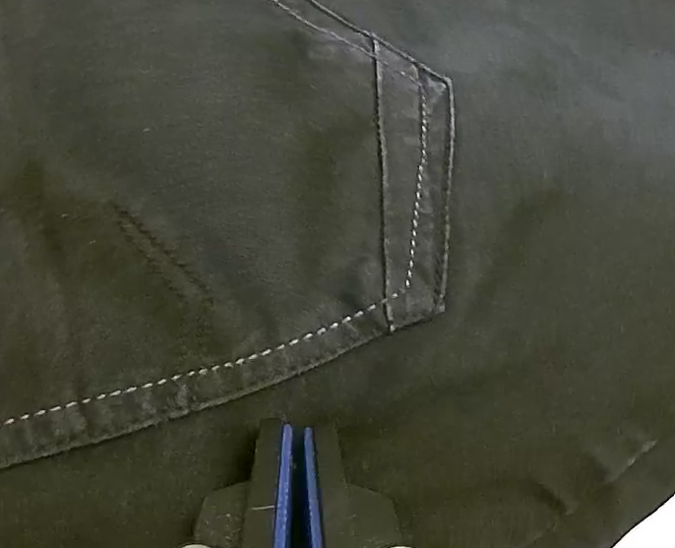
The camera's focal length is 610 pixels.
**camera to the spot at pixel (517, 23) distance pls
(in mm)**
195

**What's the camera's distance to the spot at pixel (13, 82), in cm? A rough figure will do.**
12

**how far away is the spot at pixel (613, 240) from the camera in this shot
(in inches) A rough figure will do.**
7

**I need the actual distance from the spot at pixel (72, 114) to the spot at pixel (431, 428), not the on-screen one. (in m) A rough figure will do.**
0.11

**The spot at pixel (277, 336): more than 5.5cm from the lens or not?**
yes

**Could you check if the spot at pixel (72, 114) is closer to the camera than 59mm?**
no

